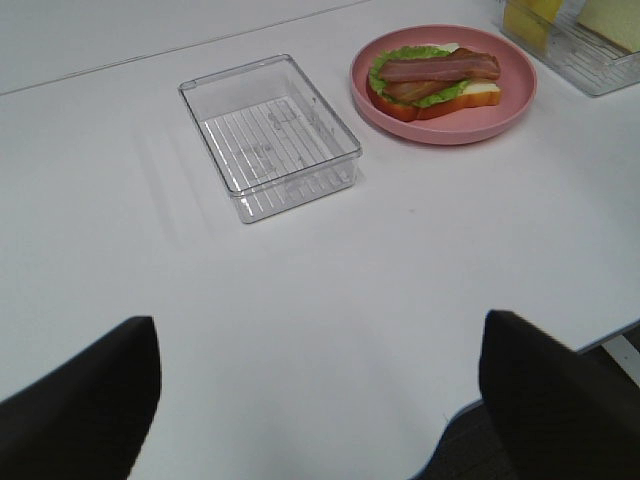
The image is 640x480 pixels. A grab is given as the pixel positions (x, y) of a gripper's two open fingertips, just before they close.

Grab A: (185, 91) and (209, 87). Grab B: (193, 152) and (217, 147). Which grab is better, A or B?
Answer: B

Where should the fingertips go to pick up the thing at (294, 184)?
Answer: [[190, 159], [223, 147]]

